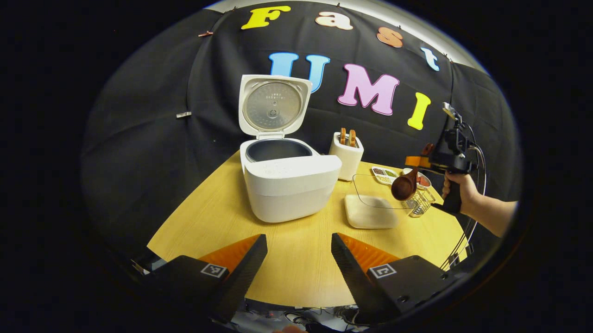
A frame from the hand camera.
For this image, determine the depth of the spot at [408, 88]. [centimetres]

Approx. 57 centimetres

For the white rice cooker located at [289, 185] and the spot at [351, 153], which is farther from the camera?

The spot at [351, 153]

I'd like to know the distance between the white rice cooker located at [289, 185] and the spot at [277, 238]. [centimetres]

Approx. 16 centimetres

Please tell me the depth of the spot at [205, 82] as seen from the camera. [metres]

Approx. 0.59 metres

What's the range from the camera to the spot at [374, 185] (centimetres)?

Approx. 60 centimetres

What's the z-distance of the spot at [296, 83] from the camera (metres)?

Approx. 0.41 metres

